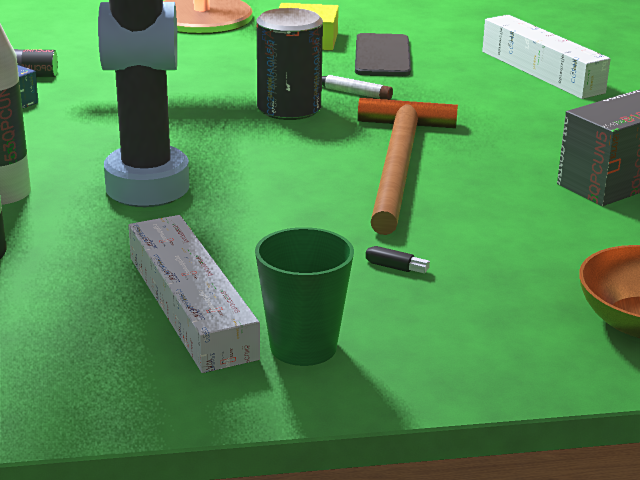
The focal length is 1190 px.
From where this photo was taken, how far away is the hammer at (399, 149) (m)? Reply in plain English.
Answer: Estimated at 1.21 m.
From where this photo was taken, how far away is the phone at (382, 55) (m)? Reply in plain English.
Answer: Estimated at 1.52 m.
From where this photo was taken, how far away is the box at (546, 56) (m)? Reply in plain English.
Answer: Estimated at 1.45 m.
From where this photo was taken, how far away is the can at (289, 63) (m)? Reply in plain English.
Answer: Estimated at 1.31 m.
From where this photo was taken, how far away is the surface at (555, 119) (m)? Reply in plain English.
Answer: Estimated at 1.36 m.
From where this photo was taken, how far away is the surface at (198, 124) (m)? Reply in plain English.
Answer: Estimated at 1.33 m.
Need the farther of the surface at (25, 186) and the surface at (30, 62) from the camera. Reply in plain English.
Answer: The surface at (30, 62) lies farther out.
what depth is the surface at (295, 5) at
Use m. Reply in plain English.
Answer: 1.59 m.
